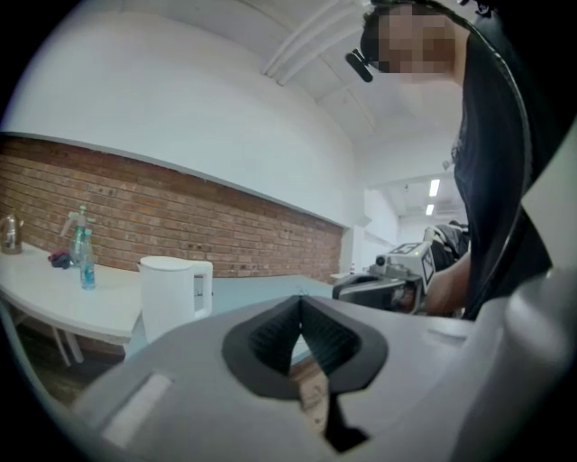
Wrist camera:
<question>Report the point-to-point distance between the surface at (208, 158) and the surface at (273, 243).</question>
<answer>84cm</answer>
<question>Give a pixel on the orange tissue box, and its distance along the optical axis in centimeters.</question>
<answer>I can't see the orange tissue box here.</answer>
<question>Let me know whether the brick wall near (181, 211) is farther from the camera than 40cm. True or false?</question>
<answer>true</answer>
